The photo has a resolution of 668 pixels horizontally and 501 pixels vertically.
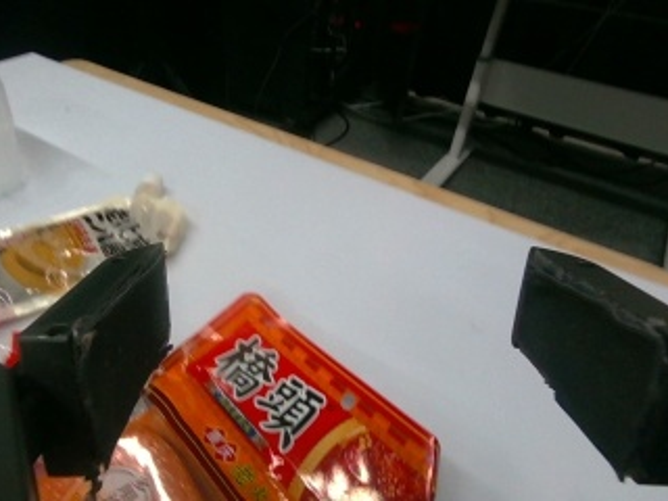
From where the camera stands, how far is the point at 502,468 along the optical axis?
0.238 meters

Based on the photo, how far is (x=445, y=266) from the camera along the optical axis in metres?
0.351

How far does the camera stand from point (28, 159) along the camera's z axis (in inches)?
15.83

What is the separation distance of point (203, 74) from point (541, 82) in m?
1.157

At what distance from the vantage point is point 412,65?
1589 mm

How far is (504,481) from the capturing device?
0.233 meters

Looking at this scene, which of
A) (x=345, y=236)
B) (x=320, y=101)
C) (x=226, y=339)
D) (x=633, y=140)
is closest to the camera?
(x=226, y=339)

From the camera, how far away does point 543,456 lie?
246 millimetres

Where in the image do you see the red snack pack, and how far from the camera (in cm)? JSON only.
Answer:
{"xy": [297, 428], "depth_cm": 22.4}

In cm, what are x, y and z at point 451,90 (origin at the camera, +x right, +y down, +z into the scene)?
(51.4, -70.4, 204.5)

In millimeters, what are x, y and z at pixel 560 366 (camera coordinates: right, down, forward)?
(40, 21, 85)

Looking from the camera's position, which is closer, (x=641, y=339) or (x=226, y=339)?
(x=641, y=339)

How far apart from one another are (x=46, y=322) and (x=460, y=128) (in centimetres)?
173.4

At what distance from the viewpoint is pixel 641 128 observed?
1.459 metres

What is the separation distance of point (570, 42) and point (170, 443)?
182.5cm

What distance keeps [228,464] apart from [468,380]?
14.7 centimetres

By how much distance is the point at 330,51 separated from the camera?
1785mm

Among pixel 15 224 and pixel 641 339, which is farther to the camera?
pixel 15 224
